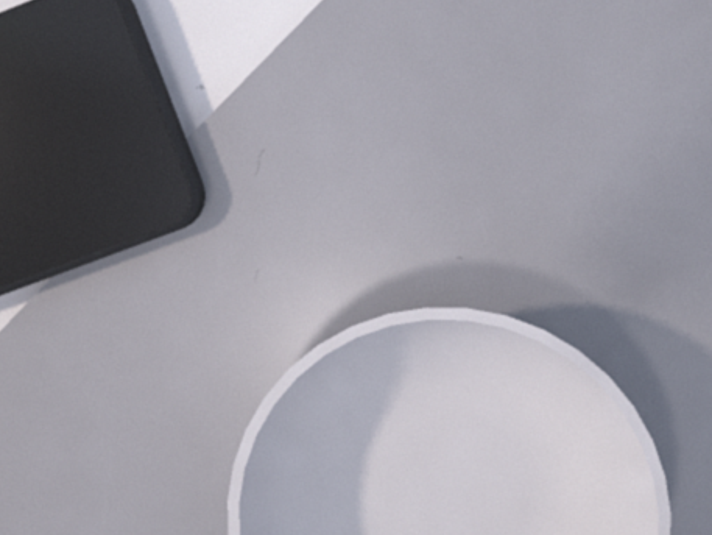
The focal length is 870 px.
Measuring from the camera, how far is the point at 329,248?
0.245 m

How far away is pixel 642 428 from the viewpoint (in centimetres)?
20.9

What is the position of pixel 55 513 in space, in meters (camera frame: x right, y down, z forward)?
(-0.088, 0.072, 0.269)

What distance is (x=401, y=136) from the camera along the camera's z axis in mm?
238

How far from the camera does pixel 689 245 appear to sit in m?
0.229

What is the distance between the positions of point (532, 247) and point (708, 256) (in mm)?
48

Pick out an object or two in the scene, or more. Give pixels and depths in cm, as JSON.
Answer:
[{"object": "bowl", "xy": [447, 479], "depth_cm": 24.4}]

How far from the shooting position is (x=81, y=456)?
26.5cm

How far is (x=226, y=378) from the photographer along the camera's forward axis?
0.836ft

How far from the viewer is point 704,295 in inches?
9.06

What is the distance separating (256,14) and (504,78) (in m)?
0.071

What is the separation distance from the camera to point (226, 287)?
0.824 ft

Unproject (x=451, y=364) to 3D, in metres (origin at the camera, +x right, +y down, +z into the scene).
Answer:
(0.026, 0.026, 0.236)
